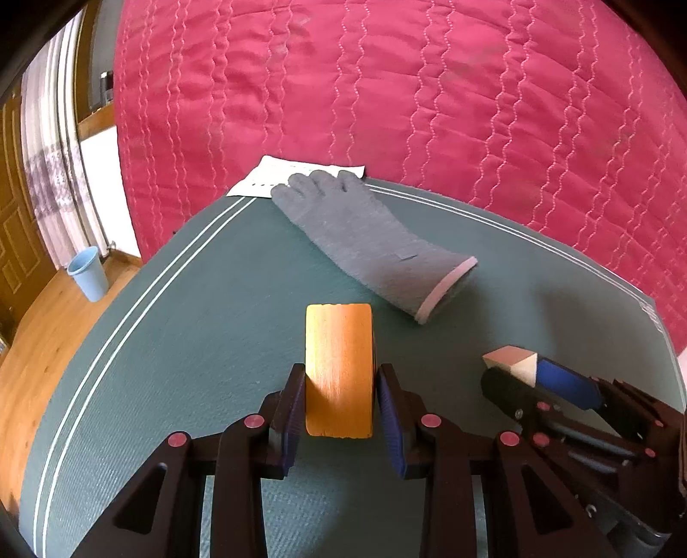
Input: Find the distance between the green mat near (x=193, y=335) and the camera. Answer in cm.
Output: ~14.7 centimeters
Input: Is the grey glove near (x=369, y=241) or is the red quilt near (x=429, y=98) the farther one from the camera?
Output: the red quilt
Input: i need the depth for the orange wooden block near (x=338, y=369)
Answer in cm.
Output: ~10.7 centimeters
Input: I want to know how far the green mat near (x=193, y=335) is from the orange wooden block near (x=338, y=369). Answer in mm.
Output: ~102 millimeters
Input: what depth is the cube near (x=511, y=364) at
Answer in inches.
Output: ~5.2 inches
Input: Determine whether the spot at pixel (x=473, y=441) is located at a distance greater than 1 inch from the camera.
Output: yes
